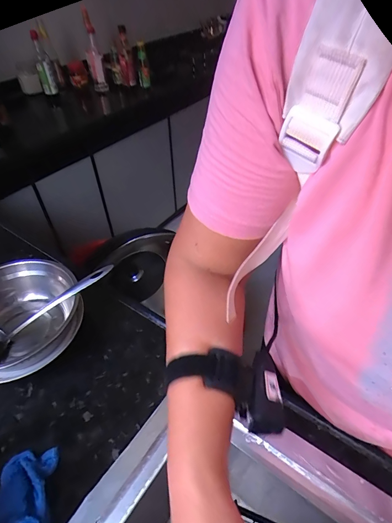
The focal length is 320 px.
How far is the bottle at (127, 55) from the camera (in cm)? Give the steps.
Endpoints: (120, 24), (130, 86)
Physical size ≈ 25.0 cm
Apparent size = √((130 − 120)² + (86 − 24)²) = 63 px
Depth = focal length × physical size ÷ apparent size = 320 × 25.0 ÷ 63 = 127.0 cm
